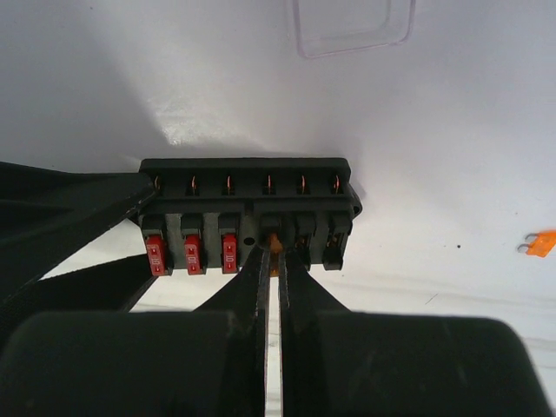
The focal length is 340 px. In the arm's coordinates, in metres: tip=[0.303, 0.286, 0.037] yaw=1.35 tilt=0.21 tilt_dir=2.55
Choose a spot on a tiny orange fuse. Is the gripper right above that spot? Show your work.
Tiny orange fuse: pixel (541, 242)
Spot straight below the gripper: (265, 211)
Gap right in the picture: about 0.165 m
Gap up in the picture: about -0.038 m
Picture right, in the arm's axes = (cos(yaw), sin(yaw)) = (cos(1.35), sin(1.35)) = (0.219, 0.976)
Picture up, in the arm's axes = (-sin(yaw), cos(yaw)) = (-0.976, 0.219)
Move = gap right * picture right + gap up * picture up = 0.165 * (0.219, 0.976) + (-0.038) * (-0.976, 0.219) = (0.073, 0.153) m
New position = tip + move = (0.303, 0.286) + (0.073, 0.153) = (0.376, 0.439) m
Length of the move = sqrt(0.073^2 + 0.153^2) = 0.170 m
Lined up (within 0.02 m)? 0.170 >= 0.02, so no
